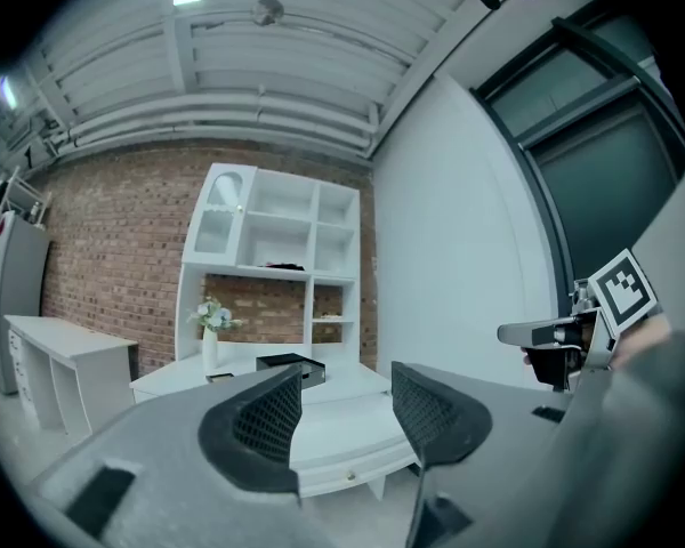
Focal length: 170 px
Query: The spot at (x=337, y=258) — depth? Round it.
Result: 126 cm.
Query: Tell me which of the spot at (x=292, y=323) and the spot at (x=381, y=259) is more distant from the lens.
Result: The spot at (x=381, y=259).
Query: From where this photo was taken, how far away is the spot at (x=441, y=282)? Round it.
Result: 83 cm.
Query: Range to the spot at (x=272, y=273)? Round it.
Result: 91 cm.
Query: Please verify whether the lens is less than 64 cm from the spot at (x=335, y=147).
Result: No.
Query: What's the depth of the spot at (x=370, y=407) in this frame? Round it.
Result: 60 cm.
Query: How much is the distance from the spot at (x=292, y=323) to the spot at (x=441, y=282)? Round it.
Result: 95 cm.
